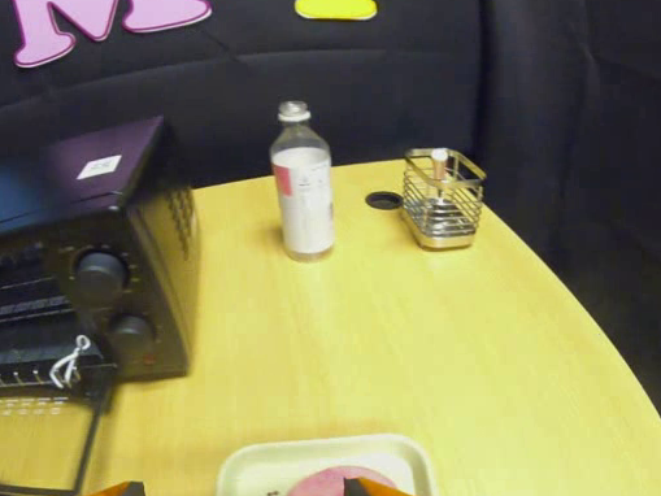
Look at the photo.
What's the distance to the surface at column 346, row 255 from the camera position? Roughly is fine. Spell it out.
Five hundred sixteen millimetres
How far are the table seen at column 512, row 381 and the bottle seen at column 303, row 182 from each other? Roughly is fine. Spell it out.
Three hundred five millimetres
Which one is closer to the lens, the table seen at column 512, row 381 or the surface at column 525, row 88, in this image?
The table seen at column 512, row 381
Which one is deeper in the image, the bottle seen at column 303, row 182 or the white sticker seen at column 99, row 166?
The bottle
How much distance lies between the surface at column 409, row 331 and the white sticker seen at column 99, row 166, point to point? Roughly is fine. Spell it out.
Three hundred twenty-six millimetres
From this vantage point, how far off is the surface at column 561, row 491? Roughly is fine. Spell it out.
Two hundred forty-five millimetres
